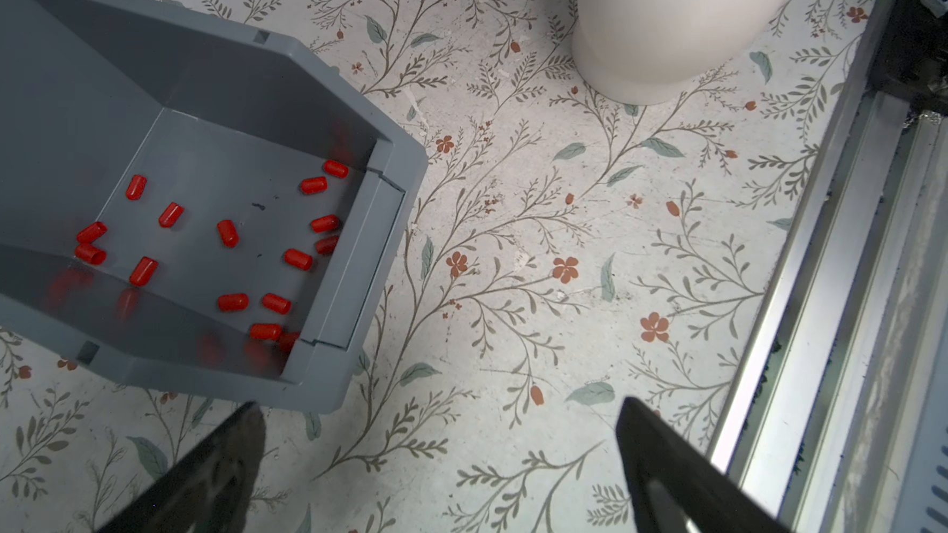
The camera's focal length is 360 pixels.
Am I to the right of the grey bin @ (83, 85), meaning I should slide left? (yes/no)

yes

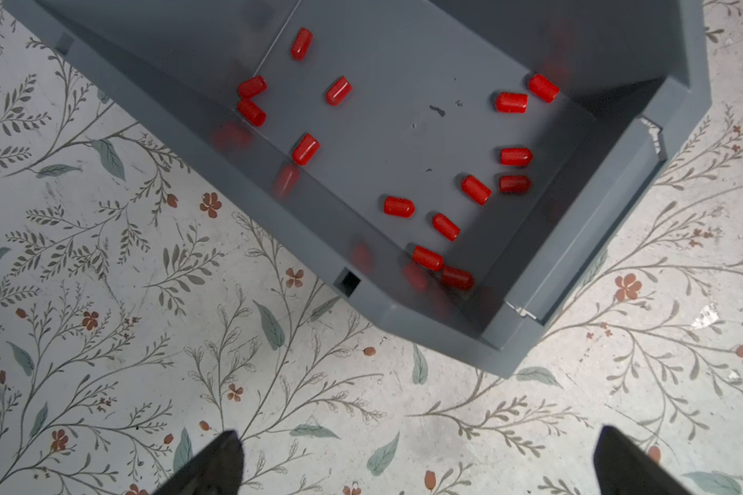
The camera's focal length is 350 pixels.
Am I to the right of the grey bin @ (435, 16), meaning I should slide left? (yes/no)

no

